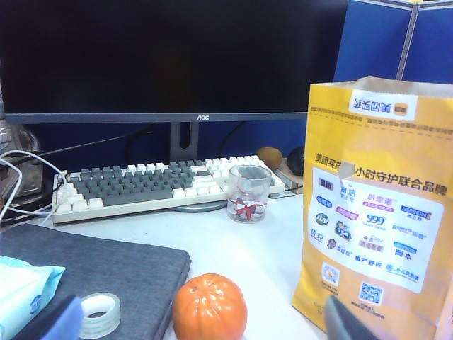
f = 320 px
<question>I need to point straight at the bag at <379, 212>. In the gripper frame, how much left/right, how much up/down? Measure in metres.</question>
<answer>right by 0.132 m / down by 0.083 m</answer>
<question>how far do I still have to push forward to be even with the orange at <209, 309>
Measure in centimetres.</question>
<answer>13.9 cm</answer>
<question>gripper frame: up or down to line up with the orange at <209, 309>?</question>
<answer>down</answer>
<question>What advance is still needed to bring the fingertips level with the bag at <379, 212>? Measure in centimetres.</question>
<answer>15.8 cm</answer>
